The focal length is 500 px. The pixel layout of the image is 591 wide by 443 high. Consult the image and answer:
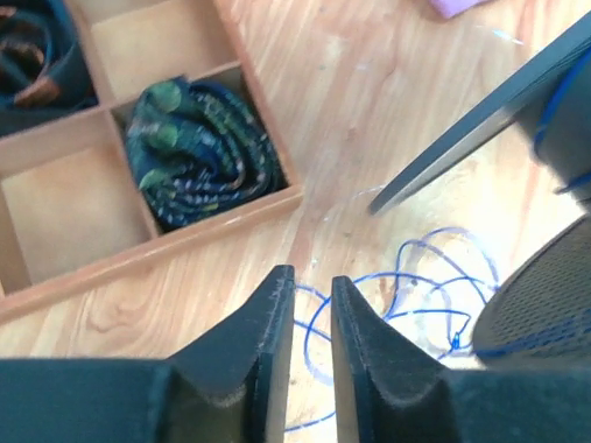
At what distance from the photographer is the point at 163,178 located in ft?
0.90

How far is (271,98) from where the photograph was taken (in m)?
0.35

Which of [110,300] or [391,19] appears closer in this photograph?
[110,300]

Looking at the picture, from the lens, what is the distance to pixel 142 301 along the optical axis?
324mm

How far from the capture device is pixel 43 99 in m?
0.28

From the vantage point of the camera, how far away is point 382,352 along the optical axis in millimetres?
86

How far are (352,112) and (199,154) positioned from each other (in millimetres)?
126

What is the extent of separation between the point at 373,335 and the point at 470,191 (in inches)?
11.20

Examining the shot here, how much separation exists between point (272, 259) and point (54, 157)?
0.503 feet

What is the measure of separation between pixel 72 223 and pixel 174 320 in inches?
3.51

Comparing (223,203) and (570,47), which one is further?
(223,203)

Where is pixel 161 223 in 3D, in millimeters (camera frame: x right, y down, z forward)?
(-78, 1, 296)

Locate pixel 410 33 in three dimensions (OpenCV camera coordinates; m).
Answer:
(0.086, -0.140, 0.371)

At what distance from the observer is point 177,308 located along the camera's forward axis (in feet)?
1.07

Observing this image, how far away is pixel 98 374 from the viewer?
0.114ft

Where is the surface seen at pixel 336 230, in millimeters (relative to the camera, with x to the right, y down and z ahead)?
(28, 6, 342)

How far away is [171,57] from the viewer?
0.35 meters

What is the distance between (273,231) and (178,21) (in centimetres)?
16.2

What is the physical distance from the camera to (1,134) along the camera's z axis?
0.28 m

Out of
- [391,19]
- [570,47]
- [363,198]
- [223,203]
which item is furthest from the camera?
[391,19]

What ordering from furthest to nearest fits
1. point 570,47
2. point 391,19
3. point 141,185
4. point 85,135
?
point 391,19 > point 85,135 > point 141,185 > point 570,47

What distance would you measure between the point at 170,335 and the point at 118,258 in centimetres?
7.0

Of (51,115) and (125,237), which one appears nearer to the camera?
(51,115)
